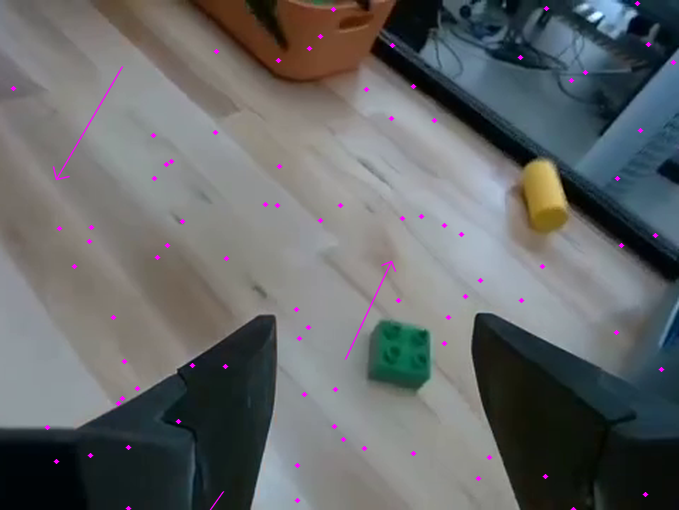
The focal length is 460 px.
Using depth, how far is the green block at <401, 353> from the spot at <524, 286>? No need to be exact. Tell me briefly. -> 14 cm or so.
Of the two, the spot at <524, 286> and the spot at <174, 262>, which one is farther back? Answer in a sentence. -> The spot at <524, 286> sits farther back.
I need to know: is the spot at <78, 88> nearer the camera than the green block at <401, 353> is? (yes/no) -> no
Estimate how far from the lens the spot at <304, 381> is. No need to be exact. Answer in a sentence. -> I'd say 26 cm.
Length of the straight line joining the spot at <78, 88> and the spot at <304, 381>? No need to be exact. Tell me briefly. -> Around 29 cm, point to point.
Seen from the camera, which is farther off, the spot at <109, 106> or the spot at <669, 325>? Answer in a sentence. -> My answer is the spot at <109, 106>.
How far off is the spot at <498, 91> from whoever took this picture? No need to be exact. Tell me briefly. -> 250 cm, roughly.
